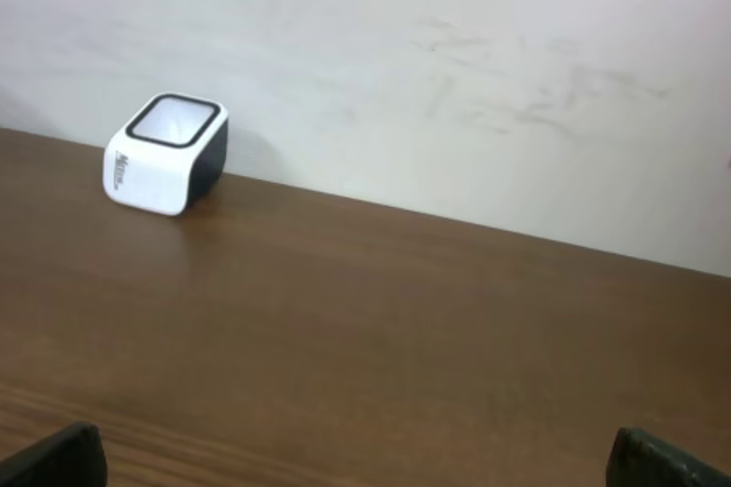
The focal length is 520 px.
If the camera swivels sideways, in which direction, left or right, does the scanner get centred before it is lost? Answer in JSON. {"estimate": "left"}
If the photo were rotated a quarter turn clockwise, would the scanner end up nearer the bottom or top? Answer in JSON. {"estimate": "top"}
